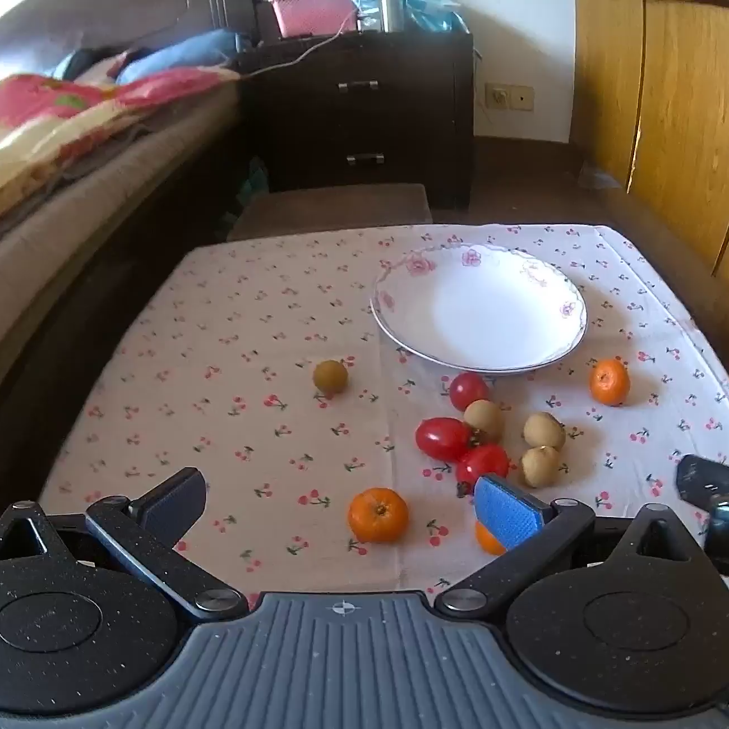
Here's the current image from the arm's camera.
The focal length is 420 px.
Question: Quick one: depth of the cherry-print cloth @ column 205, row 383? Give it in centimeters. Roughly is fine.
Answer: 34 centimeters

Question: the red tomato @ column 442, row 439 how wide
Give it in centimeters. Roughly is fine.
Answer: 4 centimeters

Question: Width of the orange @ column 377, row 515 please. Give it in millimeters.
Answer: 34 millimeters

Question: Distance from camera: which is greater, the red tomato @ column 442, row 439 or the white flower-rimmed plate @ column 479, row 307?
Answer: the white flower-rimmed plate

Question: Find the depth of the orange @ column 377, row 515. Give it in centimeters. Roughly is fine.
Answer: 23 centimeters

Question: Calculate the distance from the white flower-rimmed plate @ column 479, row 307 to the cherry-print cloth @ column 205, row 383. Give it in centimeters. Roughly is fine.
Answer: 25 centimeters

